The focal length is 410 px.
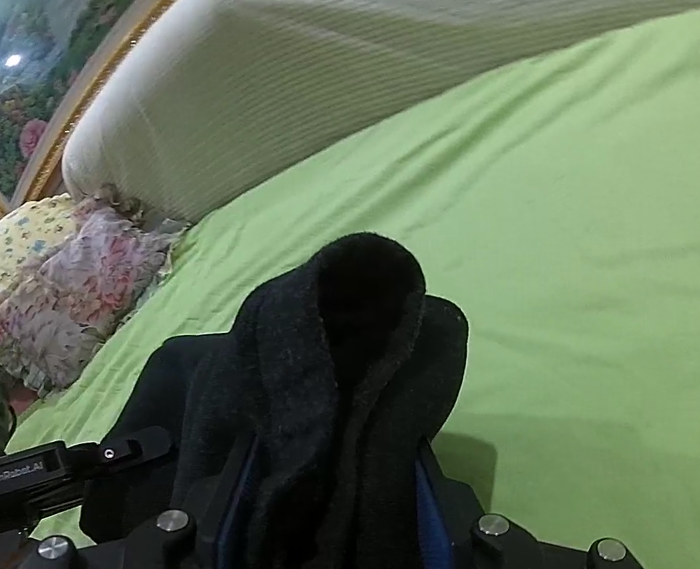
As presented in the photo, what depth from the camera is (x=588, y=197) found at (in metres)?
0.259

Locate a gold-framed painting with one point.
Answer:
(68,5)

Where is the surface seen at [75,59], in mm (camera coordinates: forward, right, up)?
(772, -691, 619)

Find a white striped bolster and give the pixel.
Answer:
(402, 45)

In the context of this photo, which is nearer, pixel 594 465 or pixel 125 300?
pixel 594 465

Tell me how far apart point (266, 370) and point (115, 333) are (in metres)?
0.694

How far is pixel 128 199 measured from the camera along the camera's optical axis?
2.555ft

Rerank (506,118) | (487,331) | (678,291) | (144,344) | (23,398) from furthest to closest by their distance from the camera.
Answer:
(23,398), (144,344), (506,118), (487,331), (678,291)

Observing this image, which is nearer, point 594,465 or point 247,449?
point 247,449

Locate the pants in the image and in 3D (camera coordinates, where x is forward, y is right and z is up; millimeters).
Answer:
(335, 406), at (100, -3, -31)

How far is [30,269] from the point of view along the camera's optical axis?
2.204ft

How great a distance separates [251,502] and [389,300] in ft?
0.228

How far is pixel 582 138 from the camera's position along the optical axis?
311 mm

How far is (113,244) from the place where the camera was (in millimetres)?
729

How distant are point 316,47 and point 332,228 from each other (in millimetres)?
283

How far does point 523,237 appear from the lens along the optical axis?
0.899 feet

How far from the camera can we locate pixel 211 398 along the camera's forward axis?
0.120m

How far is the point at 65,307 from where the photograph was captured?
0.666 meters

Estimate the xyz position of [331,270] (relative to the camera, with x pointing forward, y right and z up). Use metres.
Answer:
(0.116, -0.005, 0.004)

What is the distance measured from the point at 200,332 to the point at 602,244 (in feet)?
1.429
